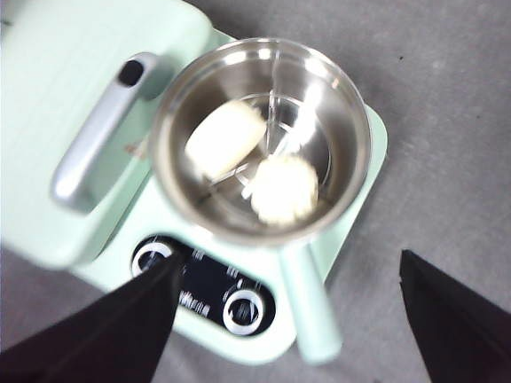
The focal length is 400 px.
Q: Exceeds 1.9 centimeters in width: the smooth pillow-shaped bun at (225, 139)?
a: Yes
b: No
A: a
Q: In the actual world, the ridged bun at (284, 190) is how far from the smooth pillow-shaped bun at (225, 139)?
a: 2.8 centimeters
b: 5.7 centimeters
c: 4.0 centimeters
A: b
Q: What's the actual width across the ridged bun at (284, 190)?
a: 4.9 centimeters
b: 10.1 centimeters
c: 20.9 centimeters
d: 2.4 centimeters
A: a
Q: Give the true size of the smooth pillow-shaped bun at (225, 139) along its longest axis.
a: 6.4 centimeters
b: 14.0 centimeters
A: a
Q: At what distance from the camera does the steamer appear?
a: 65.3 centimeters
b: 15.1 centimeters
c: 31.4 centimeters
A: c
Q: How far off is the smooth pillow-shaped bun at (225, 139) from whoever took this picture?
a: 29.1 centimeters
b: 44.7 centimeters
c: 68.8 centimeters
A: a
